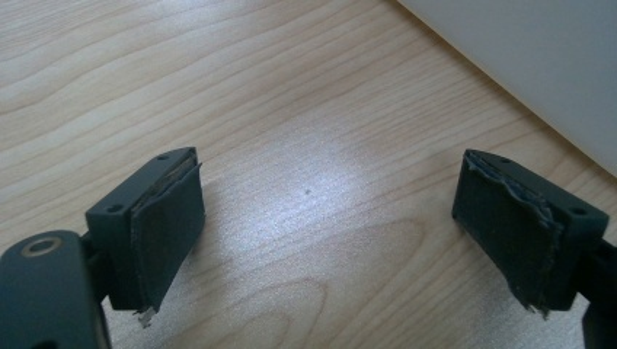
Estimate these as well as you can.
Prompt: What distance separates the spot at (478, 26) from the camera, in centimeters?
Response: 11.8 centimeters

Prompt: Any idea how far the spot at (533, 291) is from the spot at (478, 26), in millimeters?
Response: 96 millimeters

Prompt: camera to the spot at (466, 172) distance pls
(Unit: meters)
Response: 0.089 meters

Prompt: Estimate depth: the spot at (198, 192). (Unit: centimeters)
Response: 8.7 centimeters

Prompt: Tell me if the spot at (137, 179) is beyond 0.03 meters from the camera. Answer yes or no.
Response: yes

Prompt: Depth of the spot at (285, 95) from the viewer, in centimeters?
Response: 12.1 centimeters

